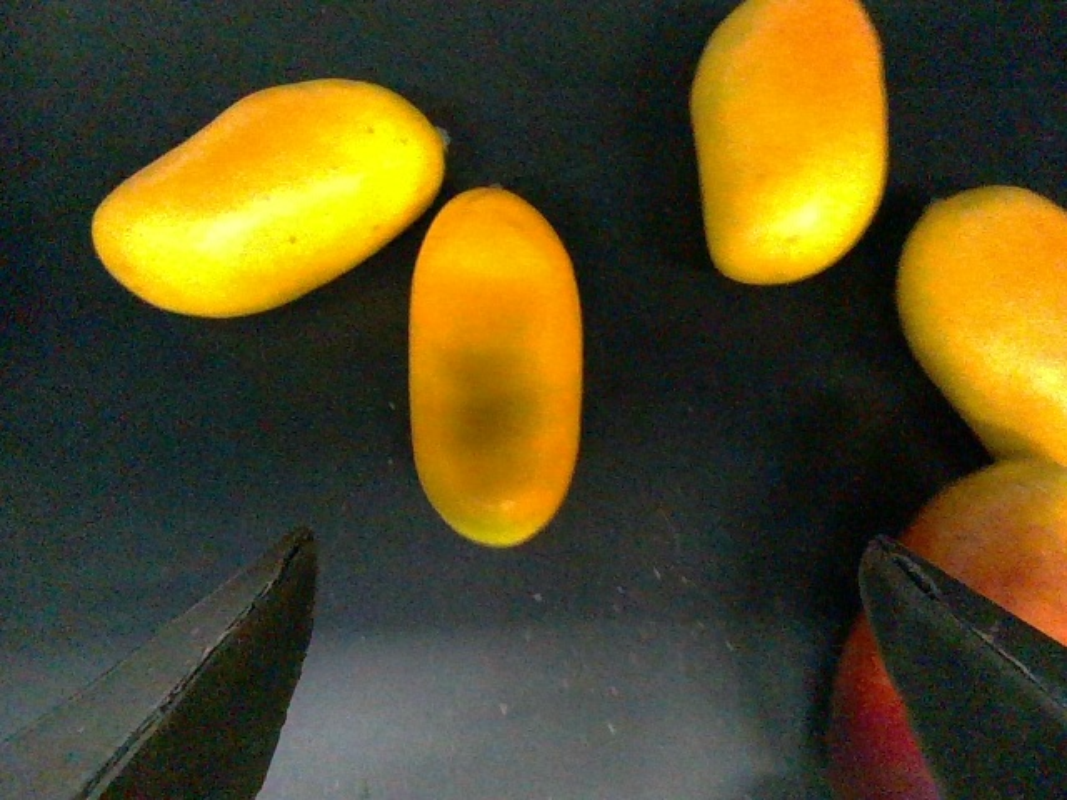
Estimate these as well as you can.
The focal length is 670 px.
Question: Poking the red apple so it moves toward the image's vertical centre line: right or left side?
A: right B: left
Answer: A

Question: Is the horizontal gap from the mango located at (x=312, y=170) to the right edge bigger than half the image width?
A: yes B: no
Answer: A

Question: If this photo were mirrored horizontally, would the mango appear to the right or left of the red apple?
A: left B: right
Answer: B

